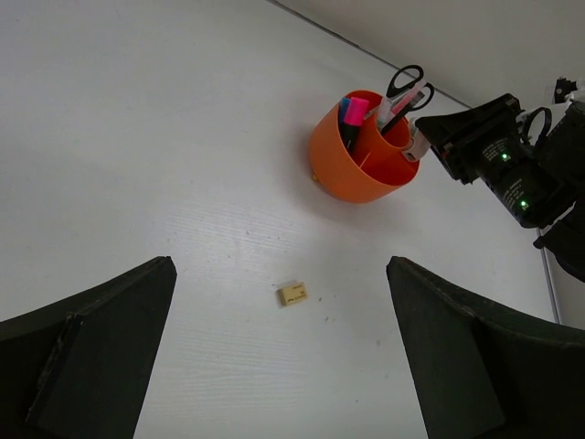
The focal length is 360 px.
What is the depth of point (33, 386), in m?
0.070
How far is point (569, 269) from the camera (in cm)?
34.3
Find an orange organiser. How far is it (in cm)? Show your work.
Location: (360, 177)
Opposite edges: (310, 145), (417, 169)
Apparent size = √((417 - 310)² + (169 - 145)²) = 110 px
Physical size ≈ 15.5 cm
Depth = focal length × physical size / apparent size = 360 × 15.5 / 110 = 50.7 cm
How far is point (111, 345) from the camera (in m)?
0.099
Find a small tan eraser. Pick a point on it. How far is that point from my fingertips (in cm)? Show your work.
Where the fingertips would meet: pixel (281, 263), depth ≈ 14.9 cm
Small tan eraser: pixel (293, 293), depth ≈ 44.7 cm
Ahead = object depth - fingertip depth = 44.7 - 14.9 = 29.8 cm
Right of the fingertips ≈ 0.4 cm
Down from the fingertips ≈ 6.9 cm
Straight-line distance = √(ahead² + right² + down²) = √(29.8² + 0.4² + 6.9²) = 30.6 cm
